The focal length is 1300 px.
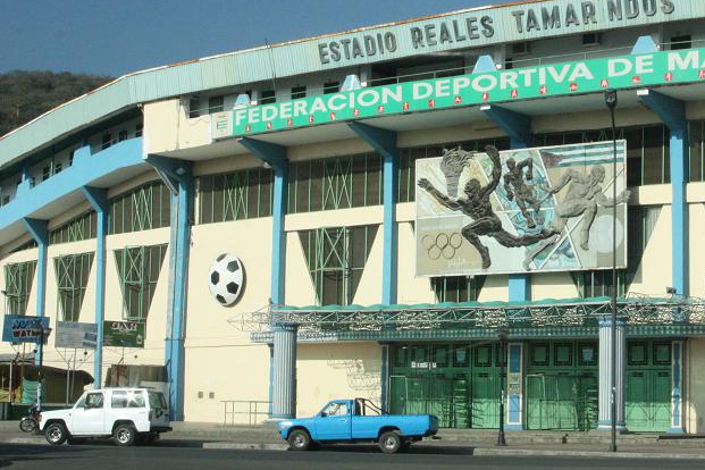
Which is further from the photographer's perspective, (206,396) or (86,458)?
(206,396)

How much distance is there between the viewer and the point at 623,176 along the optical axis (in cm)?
4112

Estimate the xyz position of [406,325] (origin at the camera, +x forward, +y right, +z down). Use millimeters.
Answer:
(44615, 1876, 3102)

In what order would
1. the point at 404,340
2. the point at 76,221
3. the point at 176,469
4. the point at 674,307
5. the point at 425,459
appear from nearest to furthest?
the point at 176,469, the point at 425,459, the point at 674,307, the point at 404,340, the point at 76,221

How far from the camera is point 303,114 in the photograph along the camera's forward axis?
46.0 meters

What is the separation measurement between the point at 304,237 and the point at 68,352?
17368 mm

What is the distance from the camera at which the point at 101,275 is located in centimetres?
5840

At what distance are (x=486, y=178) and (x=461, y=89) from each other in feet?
11.4

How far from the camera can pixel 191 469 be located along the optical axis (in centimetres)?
2546

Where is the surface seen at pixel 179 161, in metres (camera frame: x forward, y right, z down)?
(53.57, -7.03, -3.00)

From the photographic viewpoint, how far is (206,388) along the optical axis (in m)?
52.4

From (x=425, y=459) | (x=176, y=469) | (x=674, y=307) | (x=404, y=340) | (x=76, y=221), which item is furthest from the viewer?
(x=76, y=221)

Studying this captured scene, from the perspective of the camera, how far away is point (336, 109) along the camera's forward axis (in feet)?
149

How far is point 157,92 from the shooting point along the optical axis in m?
52.8

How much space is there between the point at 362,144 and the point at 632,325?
43.6 feet

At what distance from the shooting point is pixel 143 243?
185ft

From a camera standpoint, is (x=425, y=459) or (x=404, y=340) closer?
(x=425, y=459)

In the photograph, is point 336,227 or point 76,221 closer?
point 336,227

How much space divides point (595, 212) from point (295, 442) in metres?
12.9

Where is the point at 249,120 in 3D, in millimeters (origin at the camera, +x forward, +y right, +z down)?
(47612, -3759, -4168)

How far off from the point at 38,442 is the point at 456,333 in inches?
557

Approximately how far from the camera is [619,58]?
39.3 meters

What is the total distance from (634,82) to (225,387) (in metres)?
21.5
